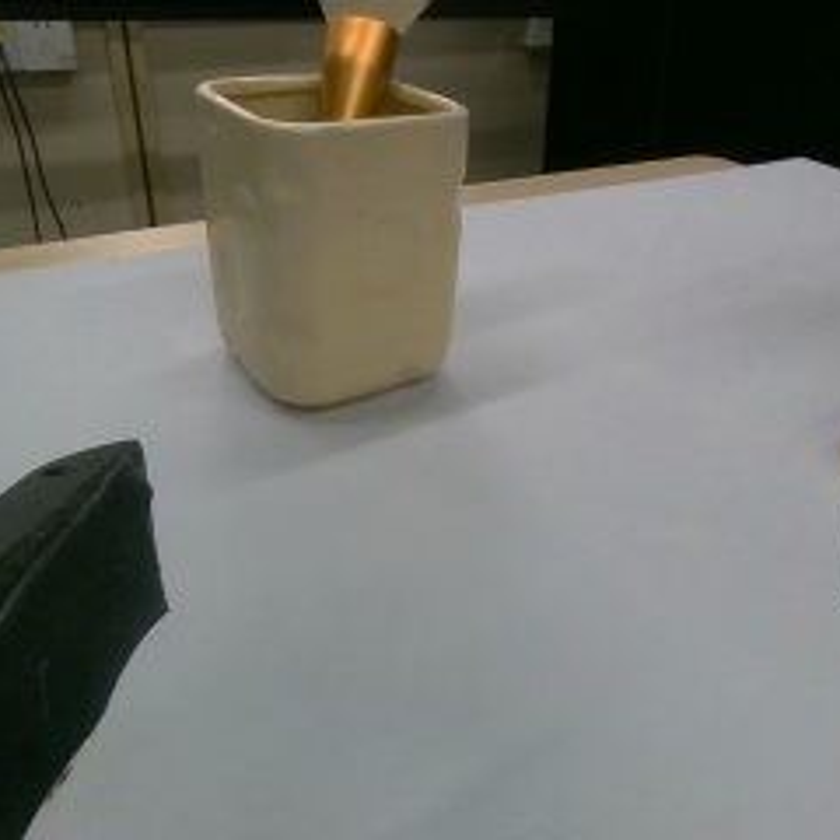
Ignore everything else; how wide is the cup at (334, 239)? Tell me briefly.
Probably around 9 cm.
